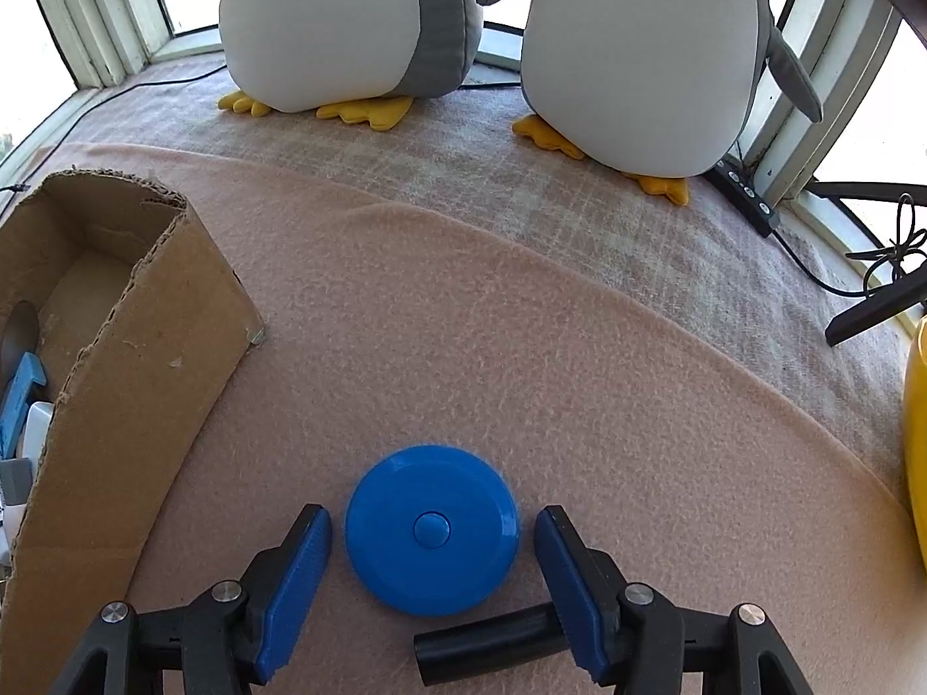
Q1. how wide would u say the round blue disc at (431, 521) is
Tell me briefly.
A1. The real width of the round blue disc at (431, 521) is roughly 1.9 inches.

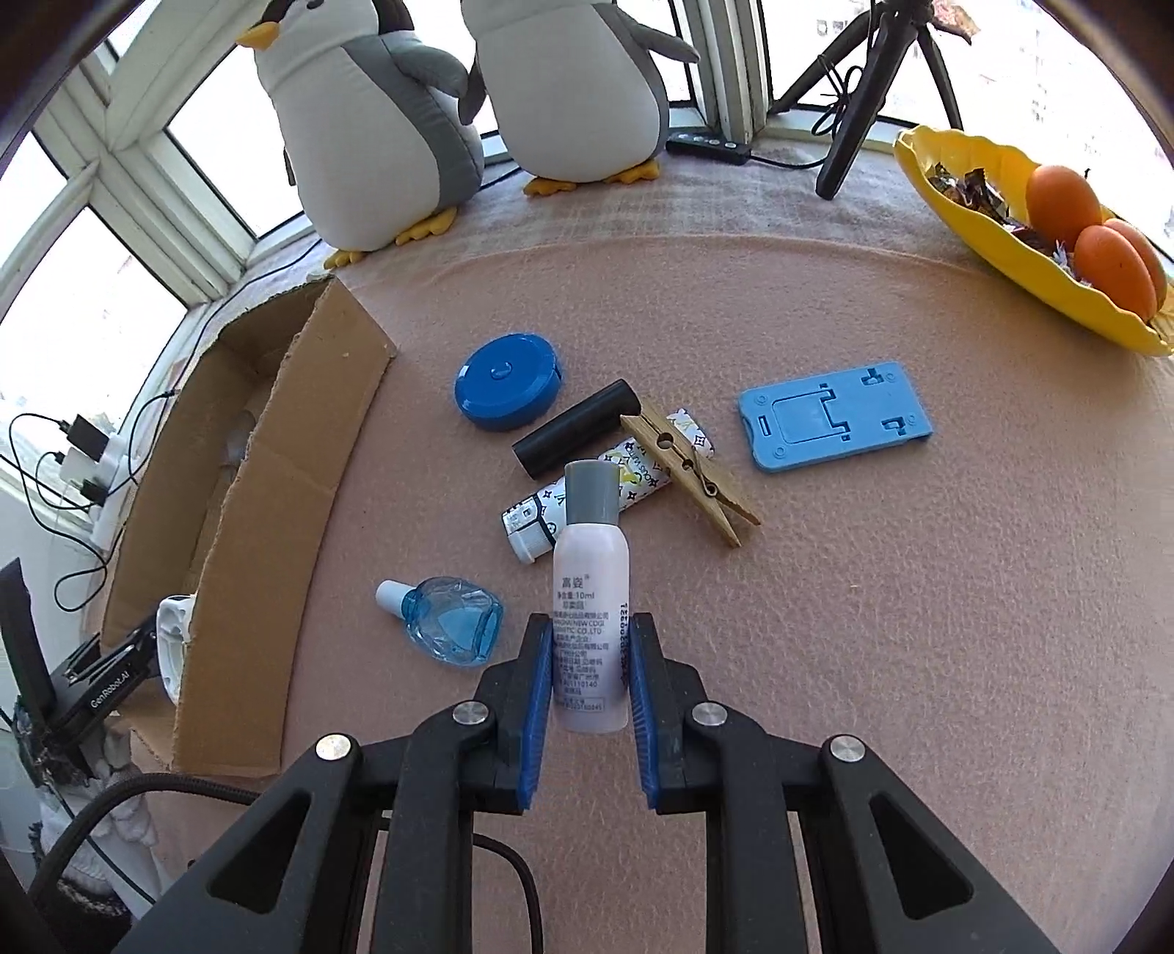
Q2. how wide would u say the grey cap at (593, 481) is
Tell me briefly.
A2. The real width of the grey cap at (593, 481) is roughly 0.6 inches.

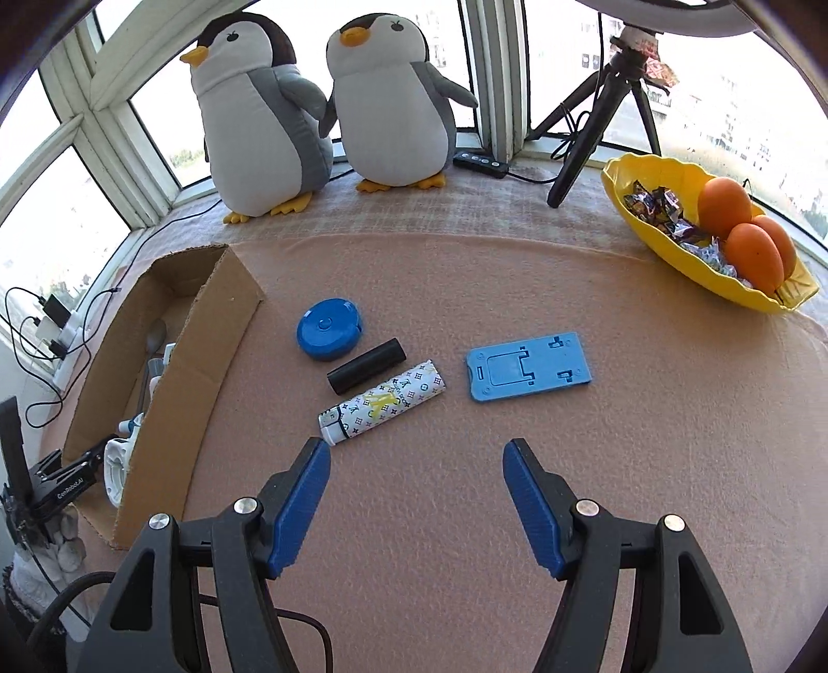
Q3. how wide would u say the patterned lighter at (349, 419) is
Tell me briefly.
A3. The real width of the patterned lighter at (349, 419) is roughly 0.8 inches.

